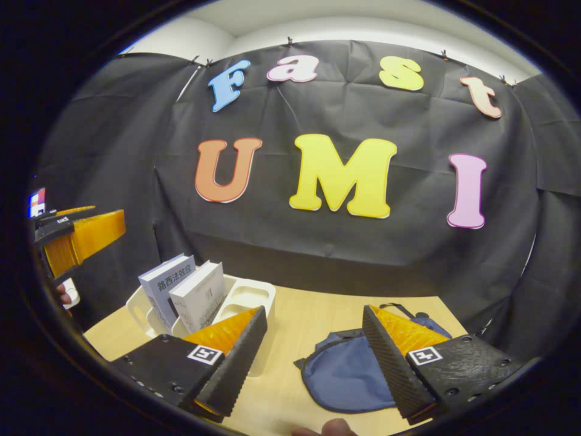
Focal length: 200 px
Prompt: What's nearer the camera in this picture, the point at (287,292) or the point at (422,179)?
A: the point at (422,179)
B: the point at (287,292)
Response: A

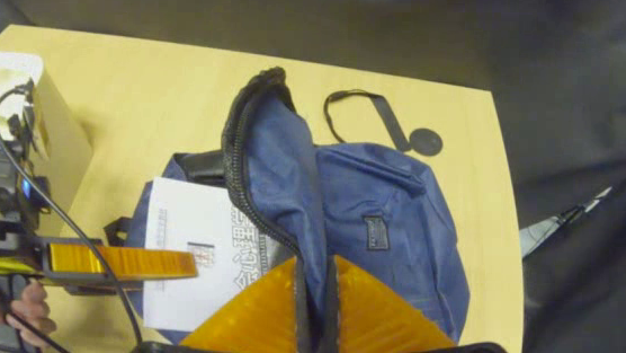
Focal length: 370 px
Prompt: What's nearer the camera in this picture, the point at (368,226) or the wooden bench at (140,94)?
A: the wooden bench at (140,94)
B: the point at (368,226)
Response: B

